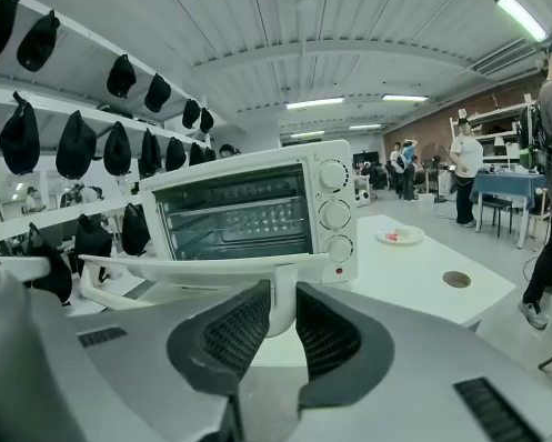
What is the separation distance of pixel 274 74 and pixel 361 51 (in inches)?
59.45

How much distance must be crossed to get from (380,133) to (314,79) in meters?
2.777

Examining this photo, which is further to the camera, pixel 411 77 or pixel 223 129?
pixel 223 129

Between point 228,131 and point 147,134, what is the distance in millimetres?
3809

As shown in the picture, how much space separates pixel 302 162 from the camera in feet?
0.820

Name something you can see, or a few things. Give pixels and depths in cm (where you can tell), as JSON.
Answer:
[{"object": "toaster oven", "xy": [248, 209]}, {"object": "small plate", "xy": [399, 235], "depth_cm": 44.1}, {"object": "white door handle", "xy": [202, 271]}]

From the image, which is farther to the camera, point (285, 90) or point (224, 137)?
point (224, 137)

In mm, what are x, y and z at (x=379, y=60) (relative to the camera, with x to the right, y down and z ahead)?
(1775, -2703, 1795)

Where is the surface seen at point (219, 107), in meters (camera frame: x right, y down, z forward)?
(-1.265, -2.442, 3.049)

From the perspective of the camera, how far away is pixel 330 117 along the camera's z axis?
3792 millimetres

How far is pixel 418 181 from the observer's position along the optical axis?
148.55 inches

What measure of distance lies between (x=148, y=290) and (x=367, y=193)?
15.349 ft

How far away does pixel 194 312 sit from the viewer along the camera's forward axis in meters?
0.073

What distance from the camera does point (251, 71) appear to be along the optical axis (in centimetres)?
213.8

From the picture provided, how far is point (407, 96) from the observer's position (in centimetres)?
241.3

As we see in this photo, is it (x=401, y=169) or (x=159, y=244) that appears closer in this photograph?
(x=159, y=244)

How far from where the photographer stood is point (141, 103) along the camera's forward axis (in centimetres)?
100.3

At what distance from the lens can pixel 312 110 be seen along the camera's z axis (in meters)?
3.645
